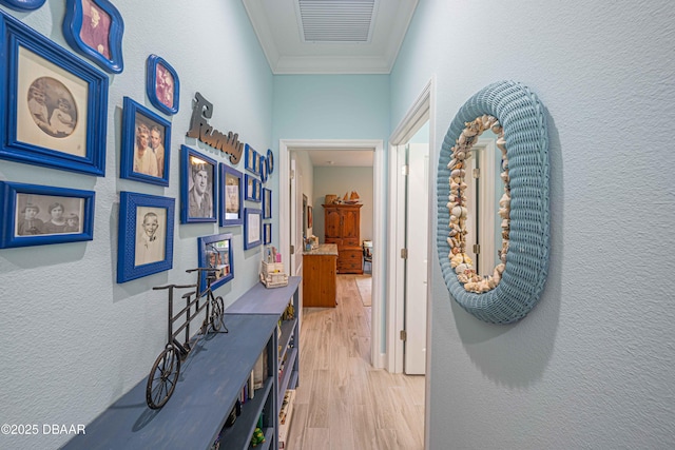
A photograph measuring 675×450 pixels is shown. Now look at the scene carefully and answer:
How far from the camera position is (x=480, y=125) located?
911 mm

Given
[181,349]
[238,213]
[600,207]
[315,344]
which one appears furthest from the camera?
[315,344]

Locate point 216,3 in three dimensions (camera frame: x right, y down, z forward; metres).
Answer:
(-0.57, -1.04, 1.31)

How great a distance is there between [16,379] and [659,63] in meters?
1.21

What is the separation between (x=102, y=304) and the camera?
69 centimetres

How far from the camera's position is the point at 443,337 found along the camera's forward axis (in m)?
1.22

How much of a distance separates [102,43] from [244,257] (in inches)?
48.2

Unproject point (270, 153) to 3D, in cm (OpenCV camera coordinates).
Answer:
(-56, -60, 232)

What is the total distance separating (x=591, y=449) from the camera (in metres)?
0.54

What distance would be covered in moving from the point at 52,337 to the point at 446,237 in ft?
3.86

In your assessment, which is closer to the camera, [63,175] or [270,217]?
[63,175]

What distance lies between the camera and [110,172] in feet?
2.31

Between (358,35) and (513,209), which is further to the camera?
(358,35)

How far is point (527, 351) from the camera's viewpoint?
0.71 m

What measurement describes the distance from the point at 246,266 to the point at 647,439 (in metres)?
1.69

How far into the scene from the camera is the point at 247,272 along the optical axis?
5.81 feet

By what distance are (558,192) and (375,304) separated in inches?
80.4

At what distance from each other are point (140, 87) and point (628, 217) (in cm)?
119

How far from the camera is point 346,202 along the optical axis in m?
6.86

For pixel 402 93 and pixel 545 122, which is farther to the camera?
pixel 402 93

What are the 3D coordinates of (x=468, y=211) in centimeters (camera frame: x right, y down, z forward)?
(50, -5, 106)

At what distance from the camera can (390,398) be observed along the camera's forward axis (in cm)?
210

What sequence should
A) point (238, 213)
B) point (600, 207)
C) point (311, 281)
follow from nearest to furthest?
1. point (600, 207)
2. point (238, 213)
3. point (311, 281)
